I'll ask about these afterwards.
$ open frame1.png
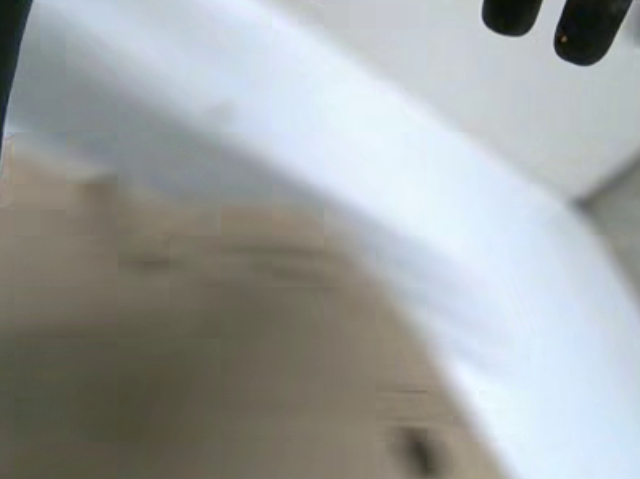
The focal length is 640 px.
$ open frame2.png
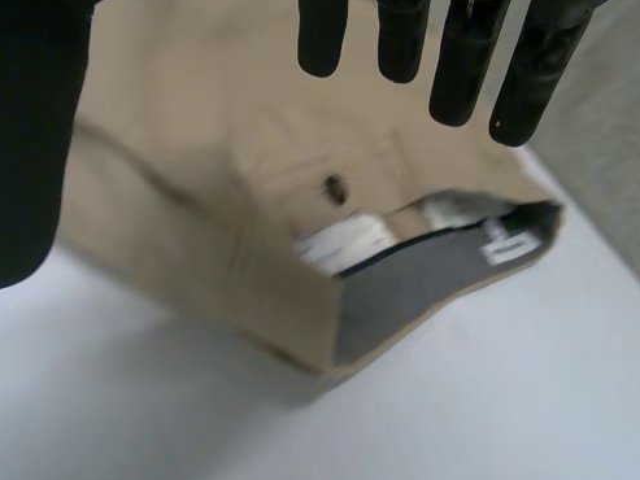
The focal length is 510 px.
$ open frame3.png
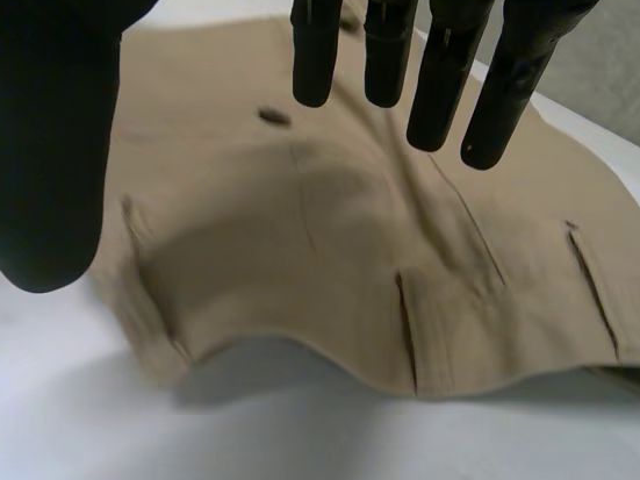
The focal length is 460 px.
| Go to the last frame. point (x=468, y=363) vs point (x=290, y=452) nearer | point (x=290, y=452) |
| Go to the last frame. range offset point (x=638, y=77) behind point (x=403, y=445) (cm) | 44.9 |
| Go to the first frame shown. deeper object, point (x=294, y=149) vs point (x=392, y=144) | point (x=392, y=144) |
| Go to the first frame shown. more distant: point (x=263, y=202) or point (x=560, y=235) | point (x=560, y=235) |
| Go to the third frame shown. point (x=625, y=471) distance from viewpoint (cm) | 17.8 |
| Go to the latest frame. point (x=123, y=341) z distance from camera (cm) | 15.8 |
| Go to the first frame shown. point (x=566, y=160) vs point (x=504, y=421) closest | point (x=504, y=421) |
